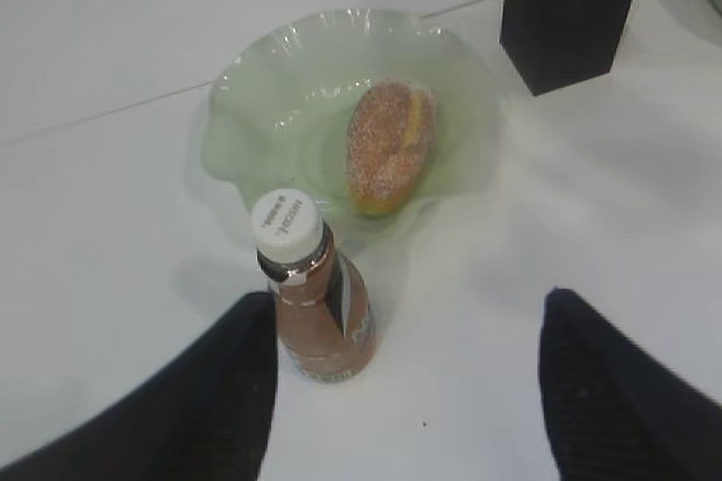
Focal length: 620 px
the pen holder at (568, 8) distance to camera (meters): 0.455
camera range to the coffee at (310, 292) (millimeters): 308
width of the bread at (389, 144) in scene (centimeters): 6.1
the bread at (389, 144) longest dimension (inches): 3.8
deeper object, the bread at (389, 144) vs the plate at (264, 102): plate
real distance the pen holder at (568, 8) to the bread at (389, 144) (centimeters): 16.5
